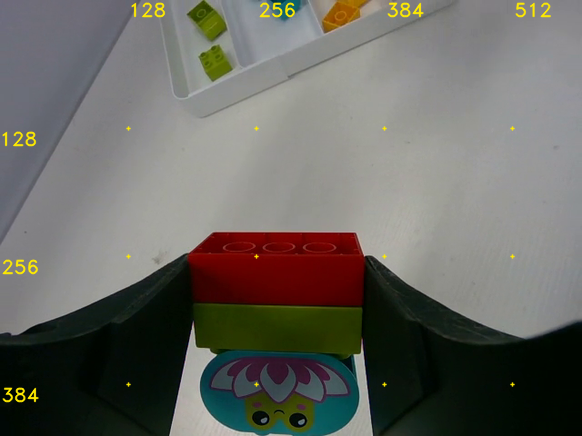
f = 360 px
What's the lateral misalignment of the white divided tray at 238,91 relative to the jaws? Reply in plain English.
About 55 millimeters to the left.

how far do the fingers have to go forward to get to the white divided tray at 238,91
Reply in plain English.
312 millimeters.

